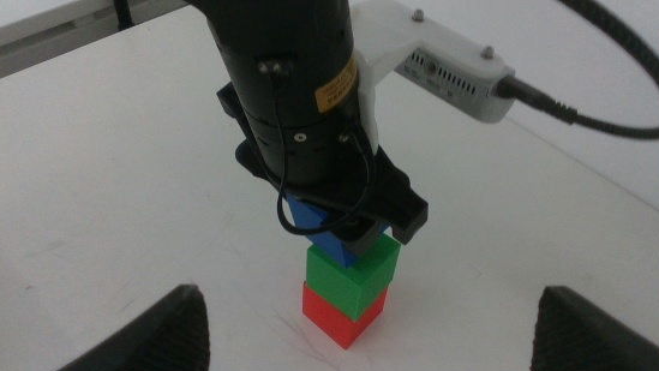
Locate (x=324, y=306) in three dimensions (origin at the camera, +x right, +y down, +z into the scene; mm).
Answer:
(-4, 95, 425)

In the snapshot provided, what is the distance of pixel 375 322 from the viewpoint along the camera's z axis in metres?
0.463

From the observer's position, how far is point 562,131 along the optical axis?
62.0 centimetres

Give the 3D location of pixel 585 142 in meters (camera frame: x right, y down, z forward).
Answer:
(0.287, -0.048, 0.606)

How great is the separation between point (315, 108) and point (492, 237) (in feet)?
1.197

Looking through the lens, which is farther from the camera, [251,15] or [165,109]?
[165,109]

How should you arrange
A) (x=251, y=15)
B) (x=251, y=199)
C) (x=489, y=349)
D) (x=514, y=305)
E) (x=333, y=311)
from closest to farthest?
1. (x=251, y=15)
2. (x=333, y=311)
3. (x=489, y=349)
4. (x=514, y=305)
5. (x=251, y=199)

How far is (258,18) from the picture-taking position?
0.585 feet

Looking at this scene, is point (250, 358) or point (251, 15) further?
point (250, 358)

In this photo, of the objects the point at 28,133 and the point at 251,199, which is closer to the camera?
the point at 251,199

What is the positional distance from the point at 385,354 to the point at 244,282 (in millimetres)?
137

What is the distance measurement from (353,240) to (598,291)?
11.96 inches

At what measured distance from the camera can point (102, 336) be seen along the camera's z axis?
1.435 ft

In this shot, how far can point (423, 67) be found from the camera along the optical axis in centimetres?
27.8

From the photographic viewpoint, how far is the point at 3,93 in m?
0.623

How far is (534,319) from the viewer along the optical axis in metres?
0.476

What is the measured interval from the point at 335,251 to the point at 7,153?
0.398 meters

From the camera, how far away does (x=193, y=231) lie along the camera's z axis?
0.513 meters

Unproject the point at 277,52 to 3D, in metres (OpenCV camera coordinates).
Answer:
(-0.019, -0.048, 0.195)

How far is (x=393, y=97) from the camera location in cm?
67.5

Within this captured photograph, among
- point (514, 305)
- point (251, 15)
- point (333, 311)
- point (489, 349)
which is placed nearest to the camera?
point (251, 15)

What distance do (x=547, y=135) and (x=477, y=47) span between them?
403 mm

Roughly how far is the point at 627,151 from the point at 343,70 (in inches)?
18.76
